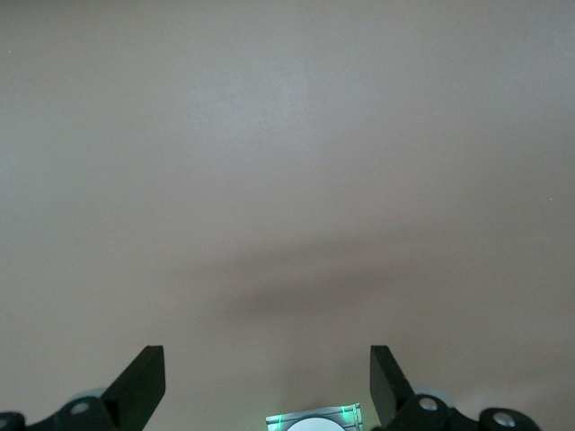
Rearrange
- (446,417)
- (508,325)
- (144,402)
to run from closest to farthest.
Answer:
(446,417) → (144,402) → (508,325)

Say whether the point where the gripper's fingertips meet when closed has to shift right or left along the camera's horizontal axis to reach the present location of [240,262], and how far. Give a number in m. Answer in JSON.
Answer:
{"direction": "left", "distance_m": 0.084}

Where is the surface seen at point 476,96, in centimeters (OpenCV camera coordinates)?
(32.7, -21.6, 60.6)

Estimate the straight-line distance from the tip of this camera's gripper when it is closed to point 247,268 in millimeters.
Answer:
500

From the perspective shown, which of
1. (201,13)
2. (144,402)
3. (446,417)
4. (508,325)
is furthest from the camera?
(508,325)

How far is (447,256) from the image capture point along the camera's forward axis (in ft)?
2.157

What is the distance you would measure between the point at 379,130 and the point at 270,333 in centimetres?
43.4

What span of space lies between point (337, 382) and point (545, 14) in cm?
76.3

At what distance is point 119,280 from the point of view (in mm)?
660

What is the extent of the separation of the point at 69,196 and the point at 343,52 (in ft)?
1.809

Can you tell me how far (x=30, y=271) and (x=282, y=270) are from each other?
479 millimetres

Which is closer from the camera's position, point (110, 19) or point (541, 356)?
point (110, 19)

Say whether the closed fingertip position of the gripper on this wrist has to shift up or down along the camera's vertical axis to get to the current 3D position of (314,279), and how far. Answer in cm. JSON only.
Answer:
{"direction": "down", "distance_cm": 5.3}

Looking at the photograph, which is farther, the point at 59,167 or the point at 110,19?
the point at 59,167

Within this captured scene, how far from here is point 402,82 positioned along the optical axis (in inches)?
23.64

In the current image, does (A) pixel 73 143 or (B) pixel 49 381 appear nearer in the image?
(A) pixel 73 143

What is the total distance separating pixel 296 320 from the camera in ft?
2.224

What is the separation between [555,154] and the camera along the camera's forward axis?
626 mm

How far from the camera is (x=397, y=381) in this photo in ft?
0.383

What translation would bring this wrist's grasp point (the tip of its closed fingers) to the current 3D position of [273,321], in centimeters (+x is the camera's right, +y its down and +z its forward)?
(-2.2, 13.8, 51.4)

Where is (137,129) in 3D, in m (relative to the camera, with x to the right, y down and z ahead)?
(-0.270, -0.158, 0.611)

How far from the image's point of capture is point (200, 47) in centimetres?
58.7

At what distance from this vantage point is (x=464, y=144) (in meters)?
0.621

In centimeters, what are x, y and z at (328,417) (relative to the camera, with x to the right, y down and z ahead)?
(7.9, 41.0, 71.7)

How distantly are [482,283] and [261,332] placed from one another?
43.9 centimetres

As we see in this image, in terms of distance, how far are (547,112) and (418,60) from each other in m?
0.252

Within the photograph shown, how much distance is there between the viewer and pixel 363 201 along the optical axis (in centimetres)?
63.7
